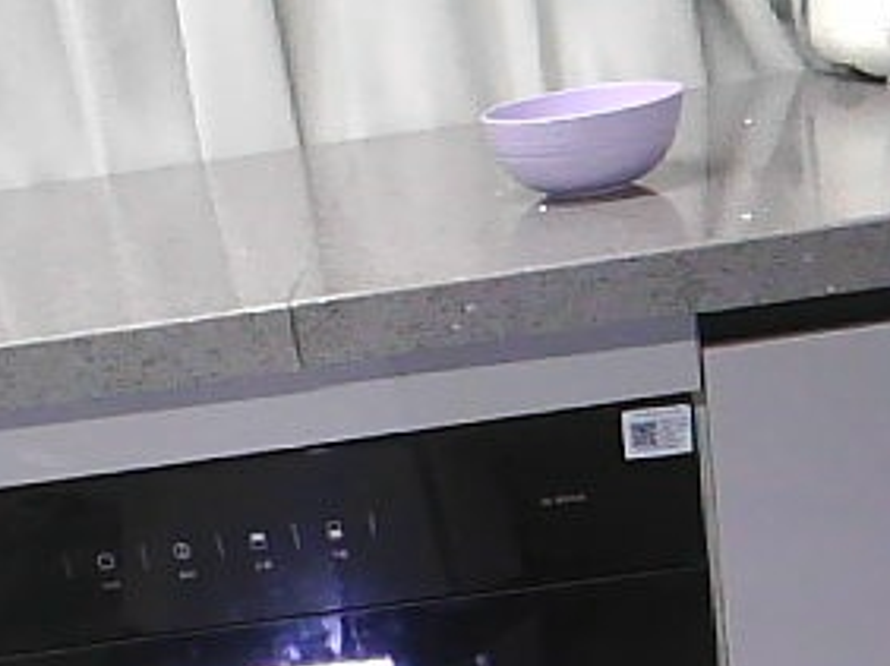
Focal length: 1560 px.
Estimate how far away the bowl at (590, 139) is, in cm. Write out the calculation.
Actual size ≈ 11.5 cm
Opposite edges: (498, 158), (678, 122)
Apparent size = sqrt((678 - 498)^2 + (158 - 122)^2) = 184 px
Distance from the camera = focal length * actual size / apparent size = 1560 * 11.5 / 184 = 97.5 cm
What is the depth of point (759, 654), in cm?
96.8
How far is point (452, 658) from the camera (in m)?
0.975
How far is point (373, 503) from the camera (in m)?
0.936
